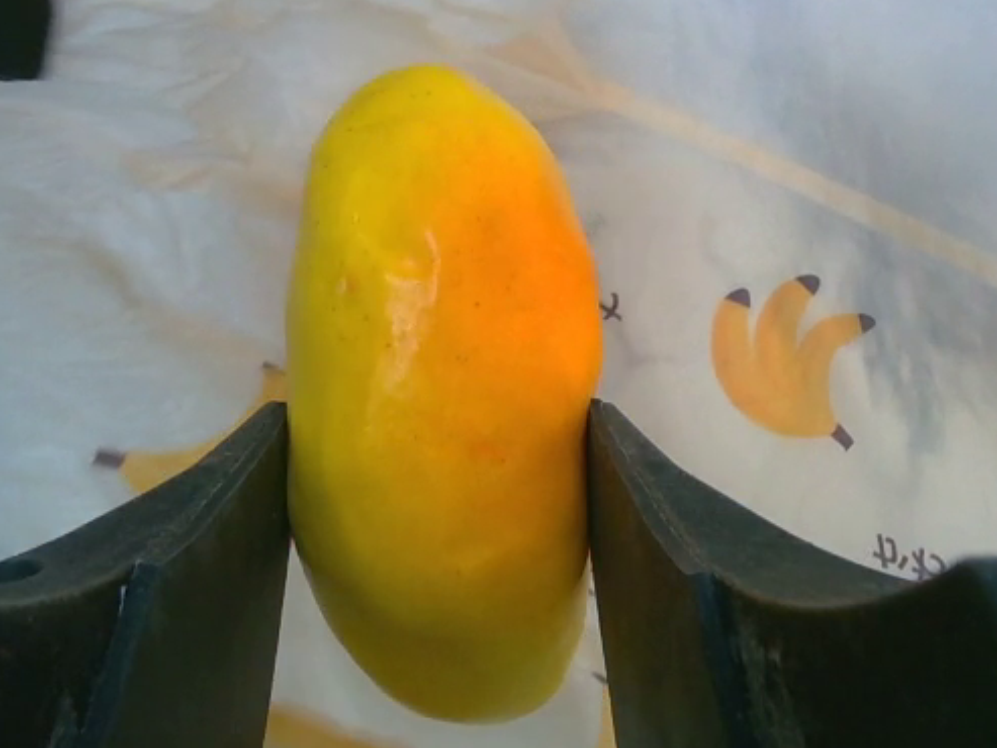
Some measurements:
[request] i need the depth for the orange-yellow fake fruit
Answer in cm.
[reply] 11.9
[request] How broad is the orange-yellow fake fruit? Answer in cm.
[reply] 5.0
[request] Check the length of the orange-yellow fake fruit. Answer in cm.
[reply] 10.9
